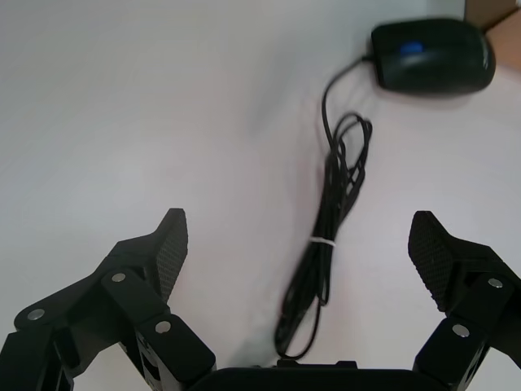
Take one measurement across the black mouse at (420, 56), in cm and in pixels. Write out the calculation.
Real size: about 10.3 cm
Edge pixels: (371, 56), (494, 56)
Apparent size = 494 - 371 = 123 px
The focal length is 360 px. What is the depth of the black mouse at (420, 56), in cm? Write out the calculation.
Distance from the camera = focal length * real size / apparent size = 360 * 10.3 / 123 = 30.1 cm
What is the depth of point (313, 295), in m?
0.241
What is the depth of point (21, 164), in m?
0.217
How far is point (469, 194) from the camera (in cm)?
29.8
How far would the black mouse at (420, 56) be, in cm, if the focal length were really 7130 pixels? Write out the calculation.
Distance from the camera = focal length * real size / apparent size = 7130 * 10.3 / 123 = 597.1 cm
